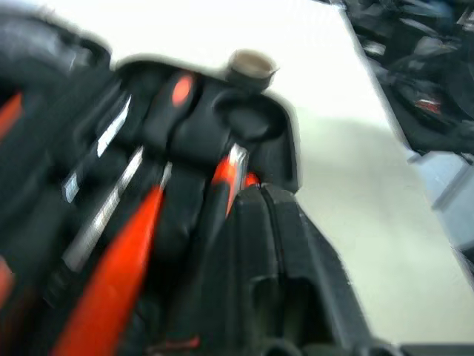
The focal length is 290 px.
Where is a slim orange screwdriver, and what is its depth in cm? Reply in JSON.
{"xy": [96, 325], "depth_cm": 10.1}
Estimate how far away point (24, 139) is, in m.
0.144
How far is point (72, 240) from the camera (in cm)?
12.5
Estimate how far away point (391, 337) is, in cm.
15.1
